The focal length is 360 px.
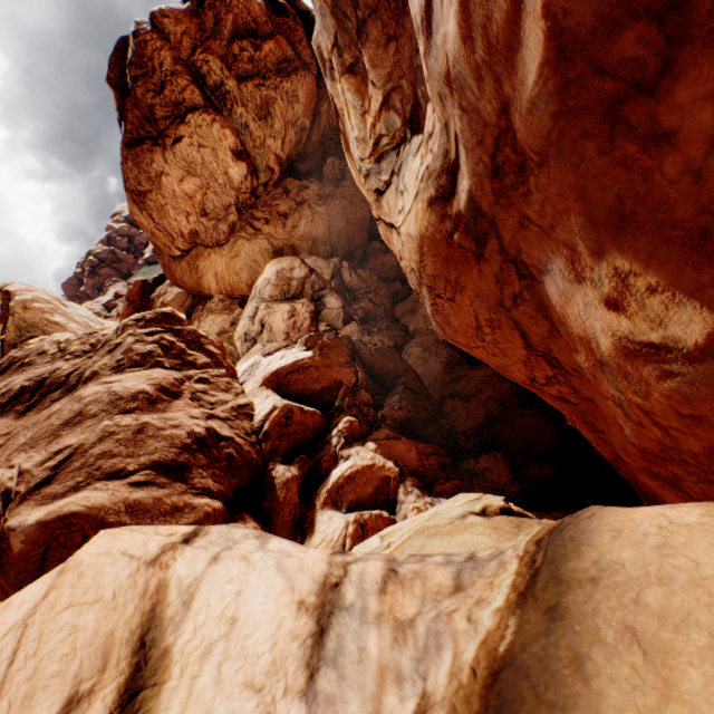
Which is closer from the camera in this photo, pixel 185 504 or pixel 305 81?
pixel 185 504

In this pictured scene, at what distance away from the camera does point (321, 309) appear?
32250 millimetres

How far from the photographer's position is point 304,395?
19.6m

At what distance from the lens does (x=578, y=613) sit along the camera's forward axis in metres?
2.09

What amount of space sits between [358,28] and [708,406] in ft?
40.5

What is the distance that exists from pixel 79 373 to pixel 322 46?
19102 millimetres

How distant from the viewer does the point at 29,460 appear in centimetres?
1356

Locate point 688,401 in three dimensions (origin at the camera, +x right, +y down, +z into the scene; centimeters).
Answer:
(481, 64, 517)

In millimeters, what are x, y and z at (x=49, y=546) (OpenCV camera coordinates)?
(-9941, 6116, 11547)

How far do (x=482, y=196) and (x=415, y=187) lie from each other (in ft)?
9.43

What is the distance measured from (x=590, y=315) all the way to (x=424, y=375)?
20.3 m

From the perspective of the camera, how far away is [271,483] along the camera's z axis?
1634 centimetres

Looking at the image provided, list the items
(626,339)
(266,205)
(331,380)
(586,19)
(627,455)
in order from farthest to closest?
1. (266,205)
2. (331,380)
3. (627,455)
4. (626,339)
5. (586,19)

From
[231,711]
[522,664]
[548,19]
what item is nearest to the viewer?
[522,664]

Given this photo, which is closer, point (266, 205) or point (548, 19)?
point (548, 19)

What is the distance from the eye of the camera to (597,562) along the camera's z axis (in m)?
2.35

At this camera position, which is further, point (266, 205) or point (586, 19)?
point (266, 205)

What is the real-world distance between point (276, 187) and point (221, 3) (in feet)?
46.0

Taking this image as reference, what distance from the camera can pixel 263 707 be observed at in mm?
2355

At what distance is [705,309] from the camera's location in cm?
438

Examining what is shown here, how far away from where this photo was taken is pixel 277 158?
31.6 m

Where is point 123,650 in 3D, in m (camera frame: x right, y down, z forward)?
(-1.88, 2.37, 2.88)

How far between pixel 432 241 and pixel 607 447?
269 inches
